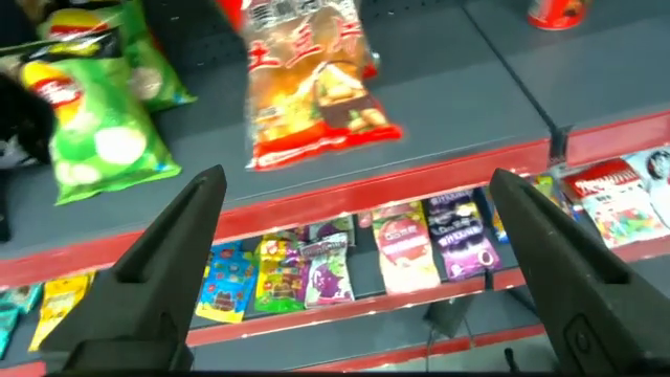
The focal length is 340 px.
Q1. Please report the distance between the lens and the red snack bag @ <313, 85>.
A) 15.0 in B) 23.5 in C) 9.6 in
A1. A

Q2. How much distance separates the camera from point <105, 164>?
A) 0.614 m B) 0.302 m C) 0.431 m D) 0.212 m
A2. C

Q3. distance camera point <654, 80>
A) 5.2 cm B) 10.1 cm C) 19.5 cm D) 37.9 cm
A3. D

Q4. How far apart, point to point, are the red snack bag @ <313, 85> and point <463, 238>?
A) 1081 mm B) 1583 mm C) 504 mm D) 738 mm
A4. C

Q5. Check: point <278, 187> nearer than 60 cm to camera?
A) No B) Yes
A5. B

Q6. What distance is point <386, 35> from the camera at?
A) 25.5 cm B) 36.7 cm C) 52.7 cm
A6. C

